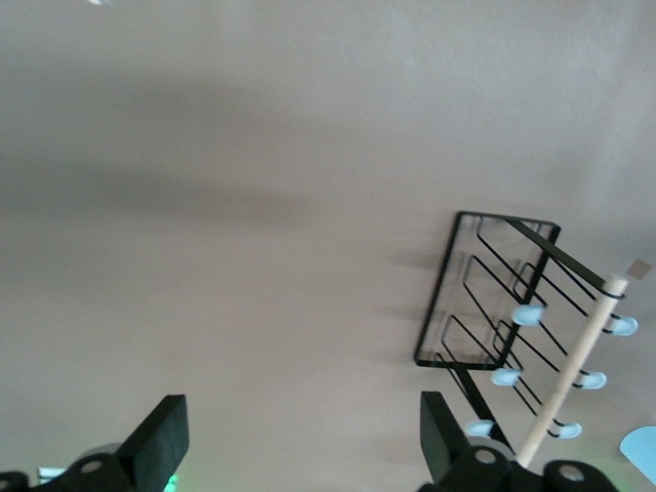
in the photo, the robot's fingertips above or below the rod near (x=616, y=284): below
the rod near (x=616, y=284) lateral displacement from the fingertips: right 21.6 centimetres
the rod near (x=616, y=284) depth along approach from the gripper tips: 12.3 centimetres
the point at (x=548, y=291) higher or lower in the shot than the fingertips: higher
